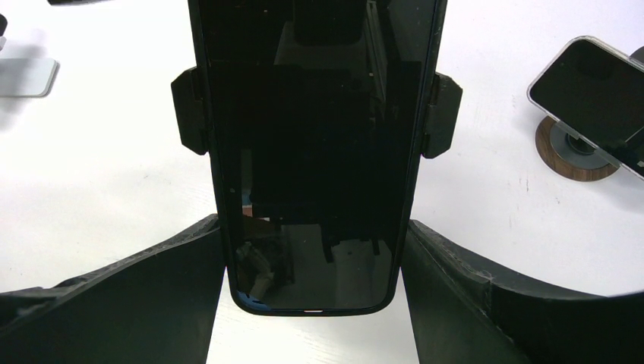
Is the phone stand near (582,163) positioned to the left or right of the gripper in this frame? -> right
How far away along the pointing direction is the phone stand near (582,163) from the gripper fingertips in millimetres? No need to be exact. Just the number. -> 171
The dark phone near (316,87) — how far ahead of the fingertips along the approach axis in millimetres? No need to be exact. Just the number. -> 6
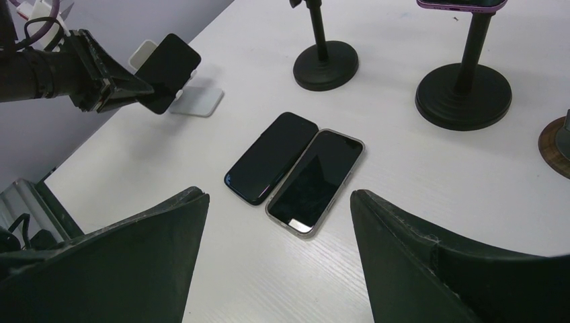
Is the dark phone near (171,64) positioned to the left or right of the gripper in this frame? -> left
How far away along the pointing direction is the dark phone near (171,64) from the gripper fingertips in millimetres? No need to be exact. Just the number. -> 368
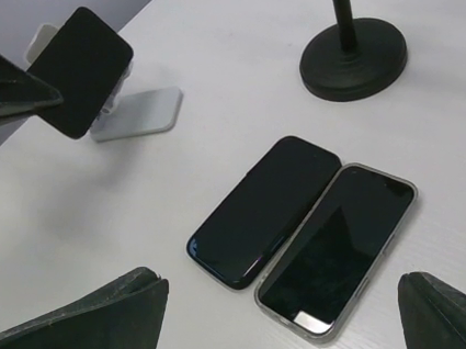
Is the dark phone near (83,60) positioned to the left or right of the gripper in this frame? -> left
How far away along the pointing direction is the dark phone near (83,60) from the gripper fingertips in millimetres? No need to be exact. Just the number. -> 339
